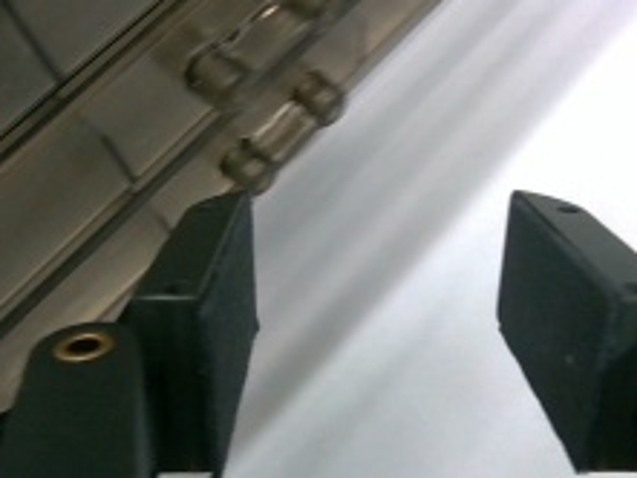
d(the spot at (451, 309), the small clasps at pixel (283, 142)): 60 millimeters
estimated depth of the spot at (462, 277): 161 millimeters
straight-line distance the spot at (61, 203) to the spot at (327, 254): 71 millimeters
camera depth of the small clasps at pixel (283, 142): 160 millimeters
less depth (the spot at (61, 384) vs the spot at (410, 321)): the spot at (61, 384)
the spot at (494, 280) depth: 161 millimeters
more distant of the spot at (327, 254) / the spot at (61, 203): the spot at (327, 254)
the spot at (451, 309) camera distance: 159 millimeters
